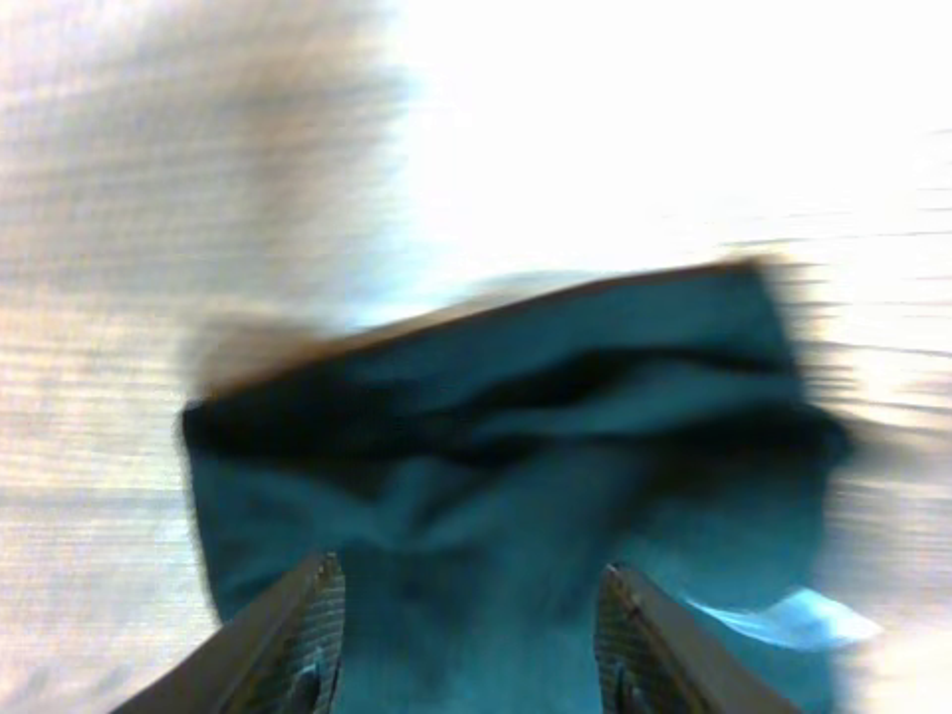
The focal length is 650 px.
side offset the dark cloth at x=512, y=467: right: 1.5 cm
gripper advance to level with the dark cloth at x=512, y=467: 13.0 cm
